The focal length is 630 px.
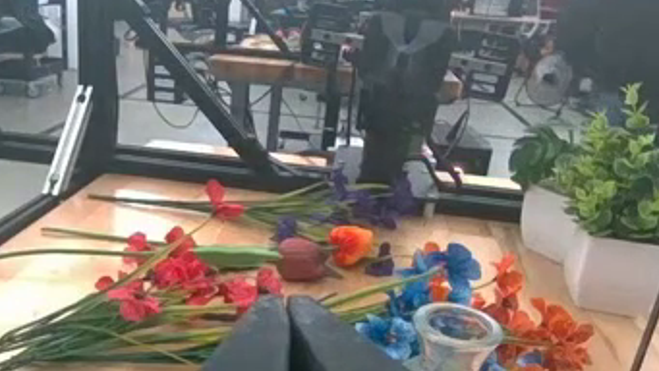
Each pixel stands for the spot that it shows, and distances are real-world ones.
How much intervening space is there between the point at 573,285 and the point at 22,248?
1.606 feet

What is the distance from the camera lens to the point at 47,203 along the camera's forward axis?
2.106 feet

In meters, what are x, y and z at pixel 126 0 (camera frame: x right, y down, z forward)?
(-0.237, -0.215, 0.714)

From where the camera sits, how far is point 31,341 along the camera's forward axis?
36.9cm

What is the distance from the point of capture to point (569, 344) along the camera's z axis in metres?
0.42

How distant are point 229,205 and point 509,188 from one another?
34.2cm

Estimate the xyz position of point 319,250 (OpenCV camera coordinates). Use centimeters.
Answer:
(-1.0, 5.6, 54.2)

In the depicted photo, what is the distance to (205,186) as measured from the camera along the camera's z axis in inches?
29.75

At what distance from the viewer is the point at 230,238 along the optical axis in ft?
2.02

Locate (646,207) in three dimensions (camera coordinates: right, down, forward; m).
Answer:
(0.237, 0.018, 0.516)

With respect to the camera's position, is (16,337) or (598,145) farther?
(598,145)

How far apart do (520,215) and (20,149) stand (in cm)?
62.2

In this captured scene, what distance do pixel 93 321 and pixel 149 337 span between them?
1.50 inches

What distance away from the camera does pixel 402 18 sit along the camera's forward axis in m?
0.59

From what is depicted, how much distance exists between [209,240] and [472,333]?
0.37m

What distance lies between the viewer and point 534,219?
66.4 cm

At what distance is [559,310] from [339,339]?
1.320ft

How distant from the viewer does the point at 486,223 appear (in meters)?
0.74

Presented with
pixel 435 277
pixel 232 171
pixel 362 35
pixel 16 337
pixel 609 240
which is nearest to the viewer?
pixel 16 337

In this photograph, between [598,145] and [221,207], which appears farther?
[221,207]

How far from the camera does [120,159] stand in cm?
77.2

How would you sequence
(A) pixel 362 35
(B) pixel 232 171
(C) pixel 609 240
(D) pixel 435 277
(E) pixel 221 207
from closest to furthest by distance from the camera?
(D) pixel 435 277 → (C) pixel 609 240 → (A) pixel 362 35 → (E) pixel 221 207 → (B) pixel 232 171

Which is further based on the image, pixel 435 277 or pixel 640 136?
pixel 640 136
